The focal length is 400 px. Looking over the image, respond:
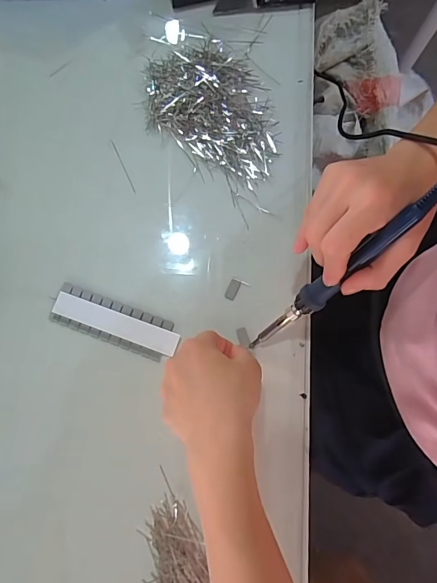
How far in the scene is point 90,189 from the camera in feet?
1.334

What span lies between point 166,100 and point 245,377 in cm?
30.9

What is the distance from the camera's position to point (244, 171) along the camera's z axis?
413 mm

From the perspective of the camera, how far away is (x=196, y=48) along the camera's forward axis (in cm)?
43.2

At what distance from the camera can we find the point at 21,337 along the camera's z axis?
1.272 feet

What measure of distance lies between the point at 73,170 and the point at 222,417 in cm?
29.7

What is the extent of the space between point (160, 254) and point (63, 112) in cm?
19.1

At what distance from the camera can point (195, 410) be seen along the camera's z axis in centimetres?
26.4

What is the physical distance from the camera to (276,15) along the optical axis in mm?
449

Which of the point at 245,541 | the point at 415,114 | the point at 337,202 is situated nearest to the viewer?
the point at 245,541

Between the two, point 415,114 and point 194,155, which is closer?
point 194,155

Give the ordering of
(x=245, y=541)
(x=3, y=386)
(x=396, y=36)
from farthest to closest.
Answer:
(x=396, y=36) > (x=3, y=386) > (x=245, y=541)

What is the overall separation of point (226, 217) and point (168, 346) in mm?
142

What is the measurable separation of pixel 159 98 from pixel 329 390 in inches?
15.41

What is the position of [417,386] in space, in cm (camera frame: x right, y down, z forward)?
(20.3, 9.5, 41.1)

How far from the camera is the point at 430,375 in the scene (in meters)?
0.401

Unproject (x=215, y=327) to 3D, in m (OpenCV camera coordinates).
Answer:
(-0.002, 0.033, 0.387)

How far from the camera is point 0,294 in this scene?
15.51 inches

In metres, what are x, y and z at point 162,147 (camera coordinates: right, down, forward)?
(-0.059, -0.156, 0.418)

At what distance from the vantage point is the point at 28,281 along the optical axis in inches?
15.47

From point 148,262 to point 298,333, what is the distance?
16.3 centimetres

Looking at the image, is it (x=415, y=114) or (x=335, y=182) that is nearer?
(x=335, y=182)

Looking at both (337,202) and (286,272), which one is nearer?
(337,202)
